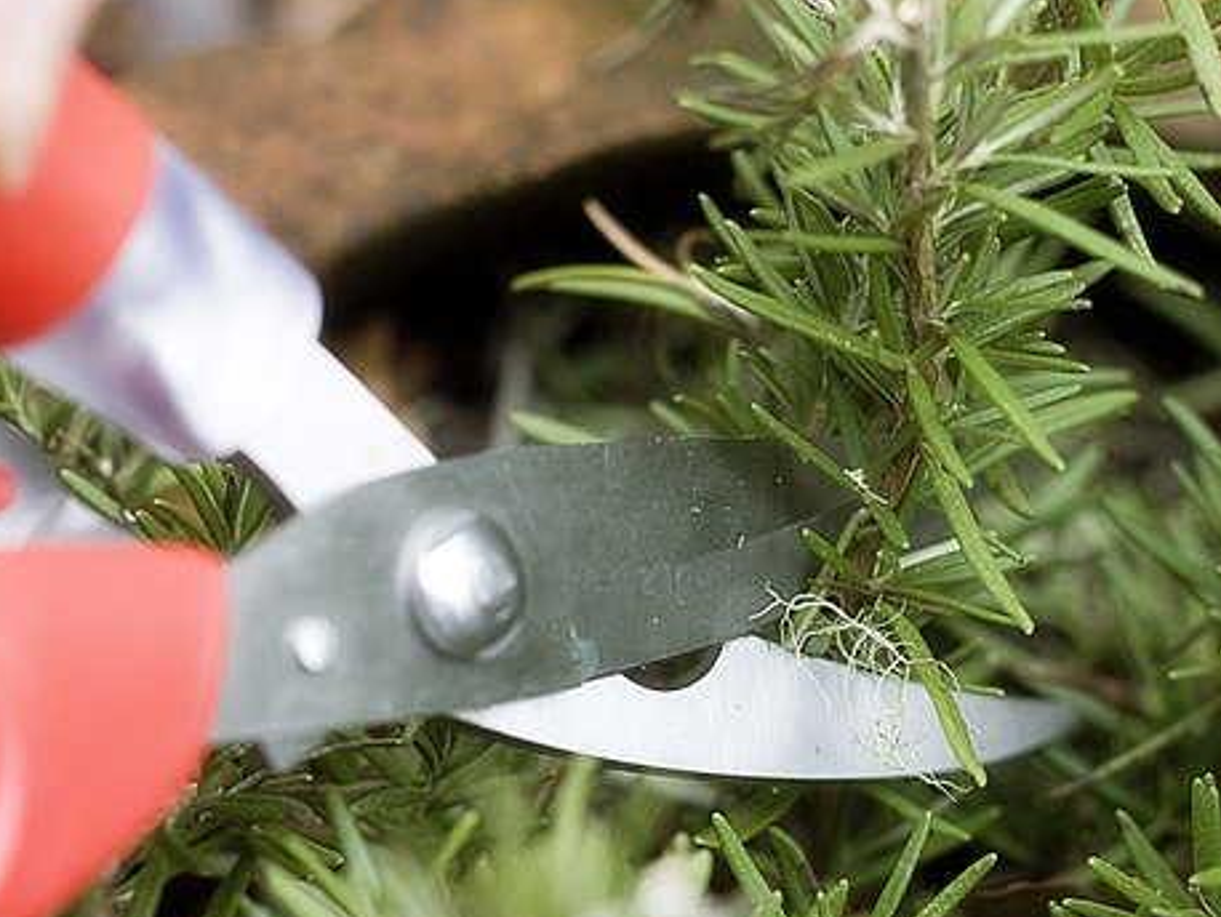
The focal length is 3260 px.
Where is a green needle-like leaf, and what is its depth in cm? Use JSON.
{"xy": [1083, 238], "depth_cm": 26.6}
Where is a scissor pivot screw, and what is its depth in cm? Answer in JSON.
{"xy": [462, 585], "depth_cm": 27.1}
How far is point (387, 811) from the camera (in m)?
0.302
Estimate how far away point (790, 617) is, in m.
0.302
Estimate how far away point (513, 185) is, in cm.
39.0
